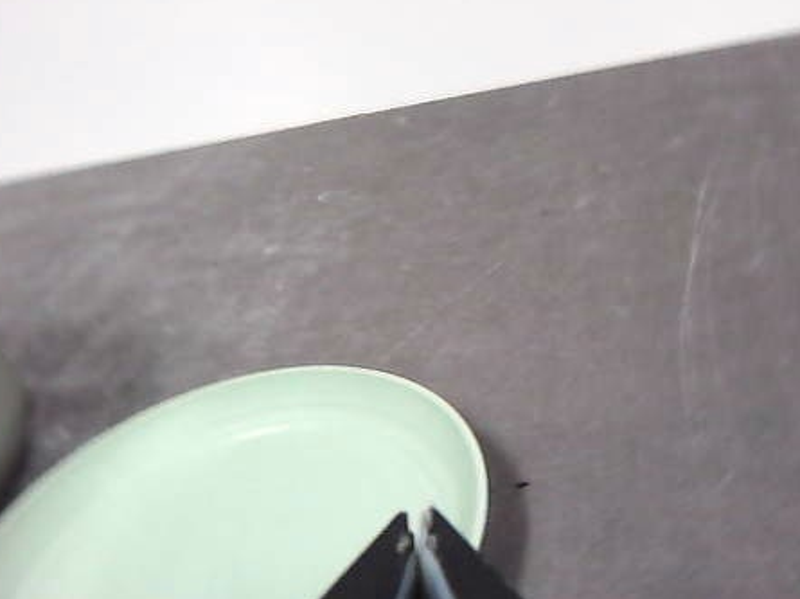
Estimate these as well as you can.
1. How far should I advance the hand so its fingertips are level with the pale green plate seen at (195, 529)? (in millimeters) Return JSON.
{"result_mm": 167}
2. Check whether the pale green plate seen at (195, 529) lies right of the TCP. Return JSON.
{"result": false}
